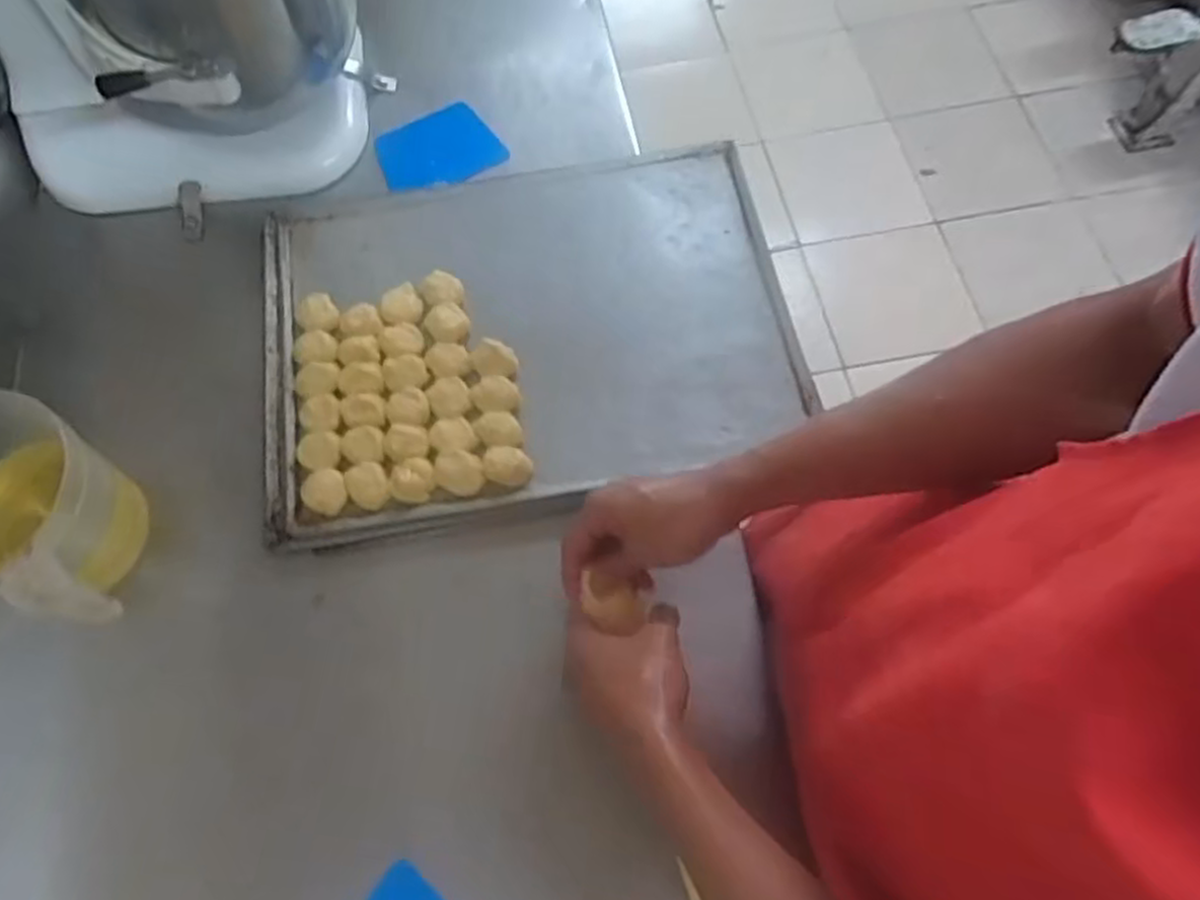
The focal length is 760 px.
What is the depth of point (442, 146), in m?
0.808
